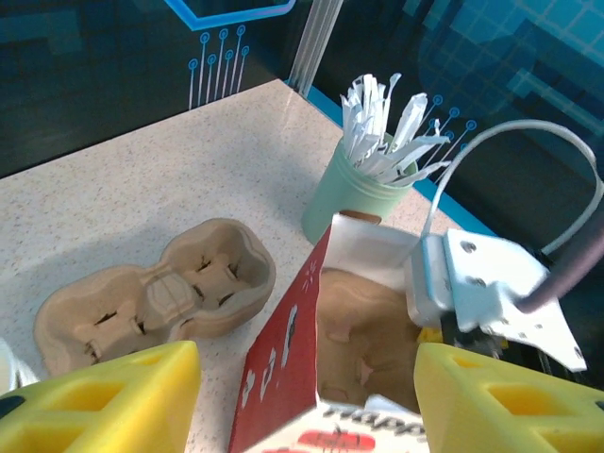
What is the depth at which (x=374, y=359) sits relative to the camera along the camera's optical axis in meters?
0.280

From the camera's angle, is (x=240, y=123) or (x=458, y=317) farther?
(x=240, y=123)

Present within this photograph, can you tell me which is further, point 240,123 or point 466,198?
point 466,198

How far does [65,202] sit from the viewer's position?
46.0cm

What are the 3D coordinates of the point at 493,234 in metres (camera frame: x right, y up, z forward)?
(0.364, -0.016, 0.695)

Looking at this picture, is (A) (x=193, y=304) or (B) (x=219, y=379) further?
(B) (x=219, y=379)

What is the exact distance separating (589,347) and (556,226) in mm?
544

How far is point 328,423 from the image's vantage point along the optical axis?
7.23 inches

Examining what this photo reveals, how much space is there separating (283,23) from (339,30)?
4.60 inches

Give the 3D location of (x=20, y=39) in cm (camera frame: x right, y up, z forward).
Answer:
(-28.6, 19.0, 37.0)

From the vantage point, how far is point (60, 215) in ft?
1.470

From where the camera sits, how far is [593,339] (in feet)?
0.560

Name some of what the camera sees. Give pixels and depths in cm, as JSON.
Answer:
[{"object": "pulp carrier", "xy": [363, 344], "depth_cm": 28.8}]

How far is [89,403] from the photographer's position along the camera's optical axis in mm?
72

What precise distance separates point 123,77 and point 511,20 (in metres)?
0.554

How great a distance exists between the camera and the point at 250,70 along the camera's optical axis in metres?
0.679

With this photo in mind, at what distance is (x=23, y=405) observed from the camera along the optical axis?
0.062 metres

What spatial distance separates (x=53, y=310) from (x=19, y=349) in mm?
97
